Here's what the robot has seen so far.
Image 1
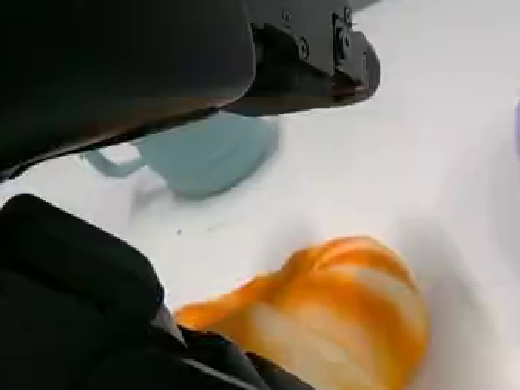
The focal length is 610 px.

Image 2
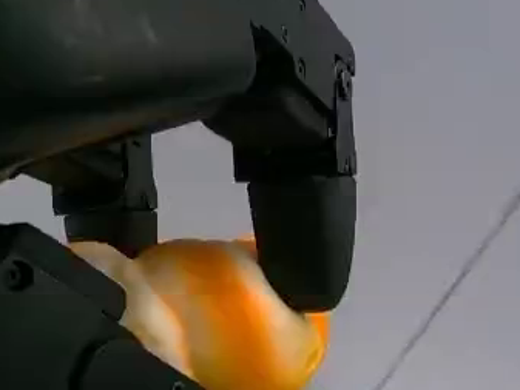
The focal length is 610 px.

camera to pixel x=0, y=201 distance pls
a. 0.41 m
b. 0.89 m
a
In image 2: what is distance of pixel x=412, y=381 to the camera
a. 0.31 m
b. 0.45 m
b
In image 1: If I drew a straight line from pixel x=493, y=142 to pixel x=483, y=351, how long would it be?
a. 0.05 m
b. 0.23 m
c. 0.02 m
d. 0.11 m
d
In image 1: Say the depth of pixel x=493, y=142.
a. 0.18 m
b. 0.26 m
b
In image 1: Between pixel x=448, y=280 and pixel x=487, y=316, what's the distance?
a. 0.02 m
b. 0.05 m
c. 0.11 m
a
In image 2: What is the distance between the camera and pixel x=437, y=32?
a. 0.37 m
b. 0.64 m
a
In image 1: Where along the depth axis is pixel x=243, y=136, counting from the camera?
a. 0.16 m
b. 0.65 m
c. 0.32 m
c
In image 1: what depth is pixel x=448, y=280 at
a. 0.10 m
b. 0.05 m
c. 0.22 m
c
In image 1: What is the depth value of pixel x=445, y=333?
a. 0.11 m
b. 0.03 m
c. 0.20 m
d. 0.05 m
c
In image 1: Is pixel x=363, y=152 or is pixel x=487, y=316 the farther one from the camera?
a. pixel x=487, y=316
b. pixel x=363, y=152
b
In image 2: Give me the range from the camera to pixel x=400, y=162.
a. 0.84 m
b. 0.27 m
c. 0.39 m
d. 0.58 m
c
